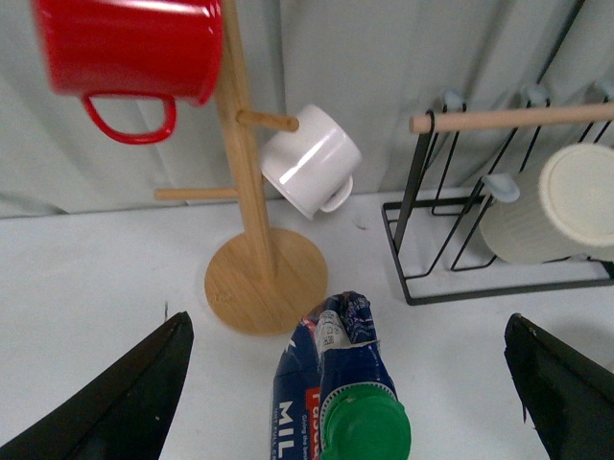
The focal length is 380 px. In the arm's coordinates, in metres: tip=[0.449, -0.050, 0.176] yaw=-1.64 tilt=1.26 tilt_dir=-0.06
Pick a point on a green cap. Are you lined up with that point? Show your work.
Green cap: pixel (365, 431)
Where the gripper would land if it went straight down: (330, 384)
Offset right in the image ≈ 0.011 m
Offset up in the image ≈ -0.015 m
Image right, in the arm's axes = (cos(yaw), sin(yaw)) = (cos(-1.64), sin(-1.64)) = (-0.069, -0.998)
Image up, in the arm's axes = (-sin(yaw), cos(yaw)) = (0.998, -0.069)
Move = offset right × image right + offset up × image up = 0.011 × (-0.069, -0.998) + (-0.015) × (0.998, -0.069) = (-0.016, -0.010) m
Goal = tip + move = (0.449, -0.050) + (-0.016, -0.010) = (0.433, -0.060) m
Length of the move = √((-0.016)² + (-0.010)²) = 0.019 m
Lined up (within 0.02 m)? 0.019 < 0.02, so yes
